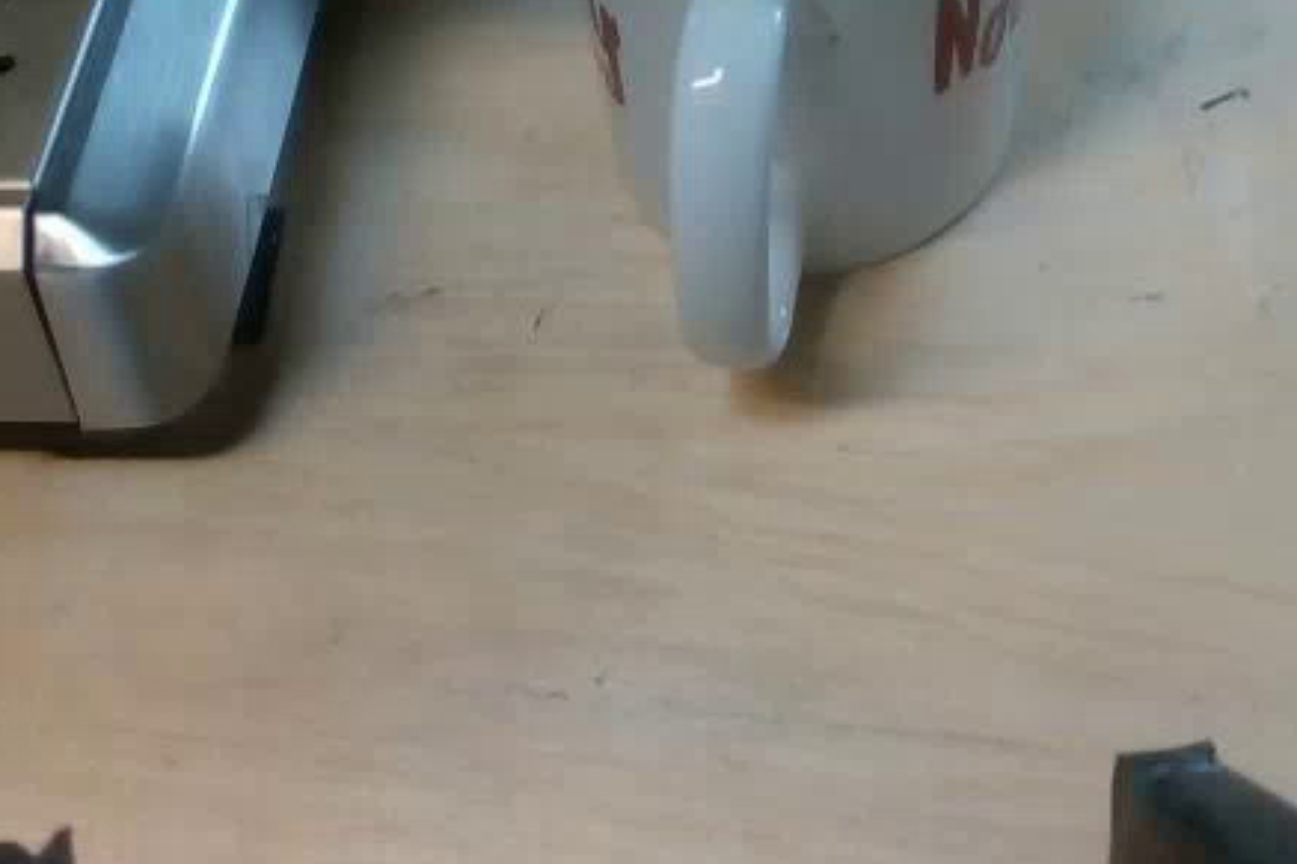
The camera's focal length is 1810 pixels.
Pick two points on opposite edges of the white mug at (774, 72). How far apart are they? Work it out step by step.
Physical size ~ 7.7 cm
Endpoints: (601, 72), (1019, 72)
Size in the image = 1019 - 601 = 418 px
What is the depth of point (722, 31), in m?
0.27
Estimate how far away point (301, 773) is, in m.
0.31
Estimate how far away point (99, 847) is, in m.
0.31
